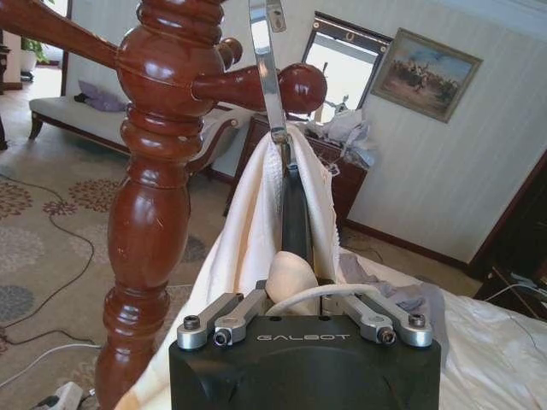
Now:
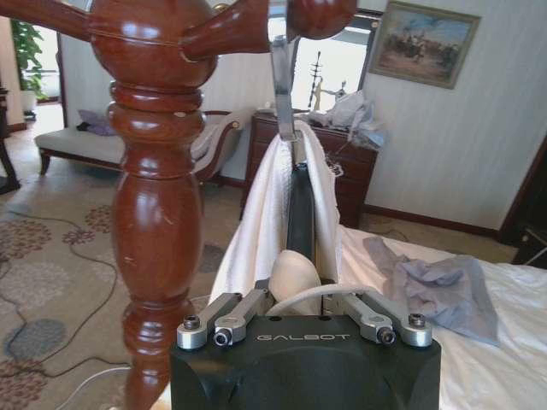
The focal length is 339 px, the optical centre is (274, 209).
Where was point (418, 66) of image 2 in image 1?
[418, 95]
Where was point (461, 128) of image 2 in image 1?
[448, 162]
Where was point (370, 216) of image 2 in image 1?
[350, 231]
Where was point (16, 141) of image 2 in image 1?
[9, 100]
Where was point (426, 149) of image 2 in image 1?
[413, 176]
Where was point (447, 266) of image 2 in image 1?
[412, 291]
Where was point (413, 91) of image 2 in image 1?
[409, 119]
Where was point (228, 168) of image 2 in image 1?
[220, 163]
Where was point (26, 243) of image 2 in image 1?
[4, 206]
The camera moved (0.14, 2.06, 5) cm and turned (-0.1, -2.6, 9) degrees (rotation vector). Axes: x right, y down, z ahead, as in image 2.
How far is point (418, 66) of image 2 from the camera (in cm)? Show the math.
In image 1: (418, 95)
Lens distortion: small
Without the rotation = (418, 95) rotated by (0.1, 2.6, -9) degrees = (416, 69)
Parallax in y = 69 − 66 = 3 px, too small to triangulate
Depth by eye ≈ 296.5 cm
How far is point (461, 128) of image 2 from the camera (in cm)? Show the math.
In image 1: (448, 162)
Lens distortion: small
Without the rotation = (448, 162) rotated by (0.1, 2.6, -9) degrees = (458, 132)
Parallax in y = 132 − 128 = 4 px, too small to triangulate
Depth by eye ≈ 312.9 cm
